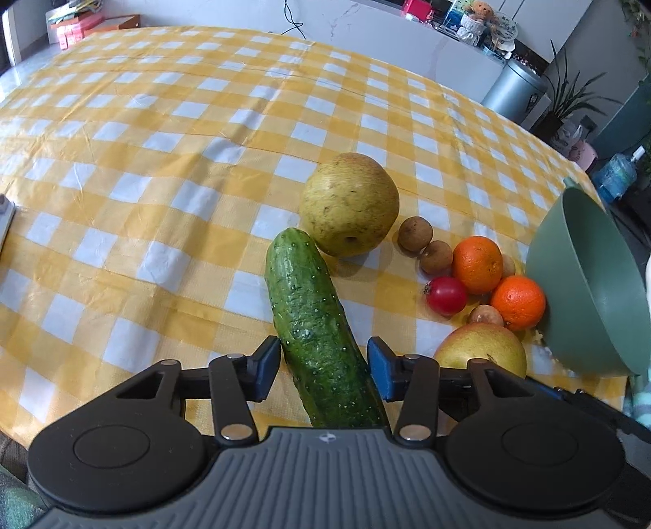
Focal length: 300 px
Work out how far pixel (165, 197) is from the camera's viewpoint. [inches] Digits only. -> 7.5
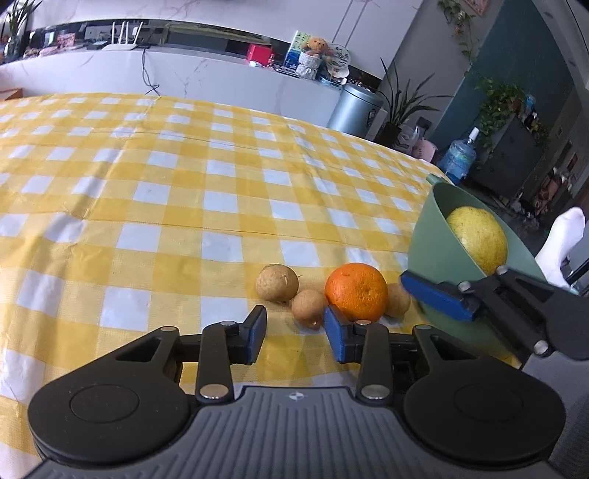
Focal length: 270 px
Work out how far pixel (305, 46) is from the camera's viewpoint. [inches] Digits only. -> 55.0
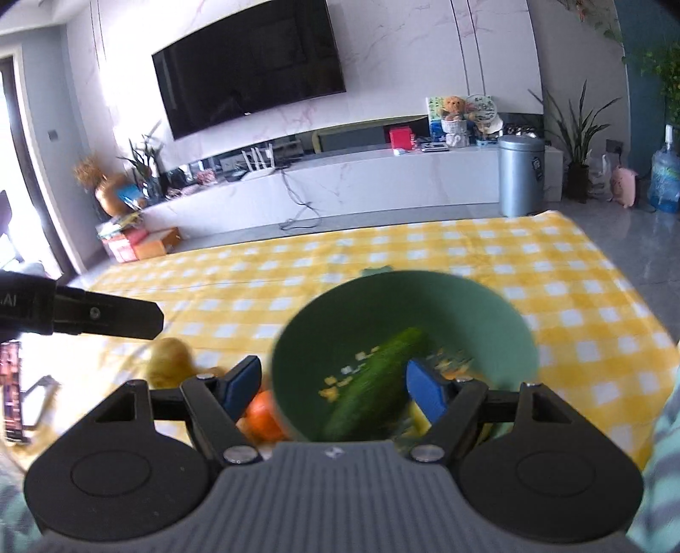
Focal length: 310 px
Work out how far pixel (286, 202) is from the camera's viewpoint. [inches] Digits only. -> 70.2
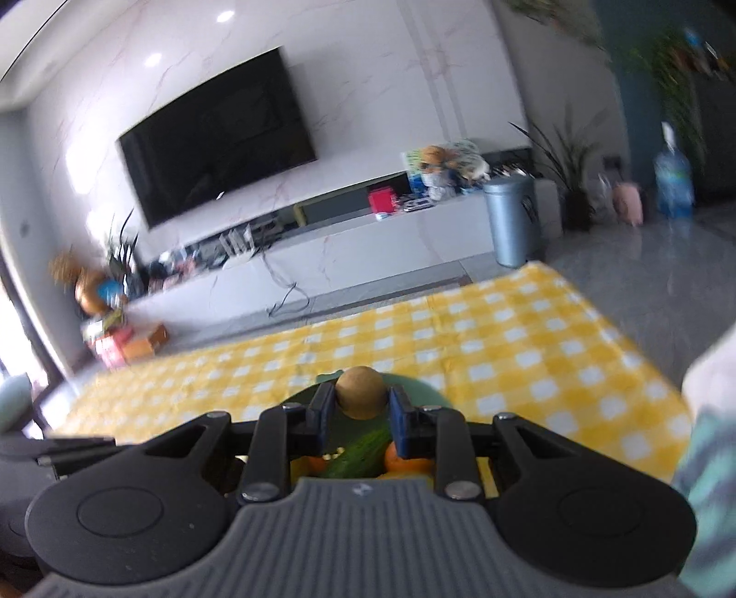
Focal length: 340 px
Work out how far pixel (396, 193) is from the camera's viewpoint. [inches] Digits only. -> 72.7
